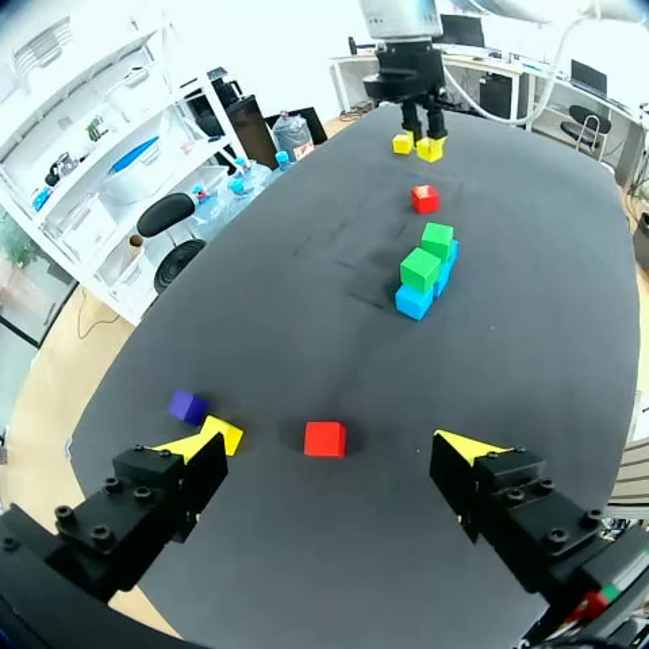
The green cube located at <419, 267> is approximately 1.4 inches in width.
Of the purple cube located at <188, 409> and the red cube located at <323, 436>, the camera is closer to the red cube.
